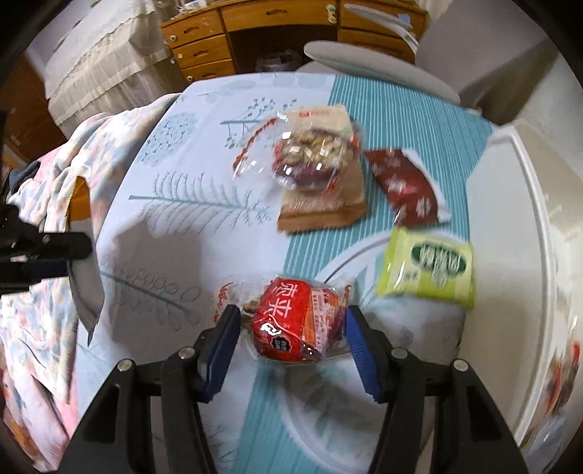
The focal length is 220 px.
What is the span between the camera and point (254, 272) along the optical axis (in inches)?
6.08

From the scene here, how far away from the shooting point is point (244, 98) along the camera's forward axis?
21.7 centimetres

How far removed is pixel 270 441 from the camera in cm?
11.6

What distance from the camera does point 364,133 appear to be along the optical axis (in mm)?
184

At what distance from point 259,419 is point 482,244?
7.93 inches

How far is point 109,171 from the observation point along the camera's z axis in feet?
1.088

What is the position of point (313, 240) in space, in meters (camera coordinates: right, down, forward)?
(0.015, -0.008, 0.157)

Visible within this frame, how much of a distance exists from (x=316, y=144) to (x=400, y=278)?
0.099 meters

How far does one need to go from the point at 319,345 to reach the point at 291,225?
8.5 centimetres

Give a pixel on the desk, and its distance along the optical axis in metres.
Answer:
(175,226), 0.173 metres

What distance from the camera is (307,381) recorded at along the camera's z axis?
0.424 ft

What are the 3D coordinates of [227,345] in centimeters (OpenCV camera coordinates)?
(-3.0, 4.3, 9.4)

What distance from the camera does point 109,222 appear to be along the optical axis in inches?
7.35

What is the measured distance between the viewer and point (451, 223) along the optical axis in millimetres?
150

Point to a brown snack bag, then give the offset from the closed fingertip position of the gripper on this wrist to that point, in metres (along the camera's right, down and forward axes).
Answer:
(325, 206), offset (0.021, -0.067, 0.020)

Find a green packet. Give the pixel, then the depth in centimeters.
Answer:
[426, 266], 12.7 centimeters

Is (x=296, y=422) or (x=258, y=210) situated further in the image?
(x=258, y=210)

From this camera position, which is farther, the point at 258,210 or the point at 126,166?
the point at 126,166

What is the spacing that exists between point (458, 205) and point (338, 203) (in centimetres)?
11.5

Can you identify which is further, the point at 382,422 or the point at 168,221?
the point at 168,221
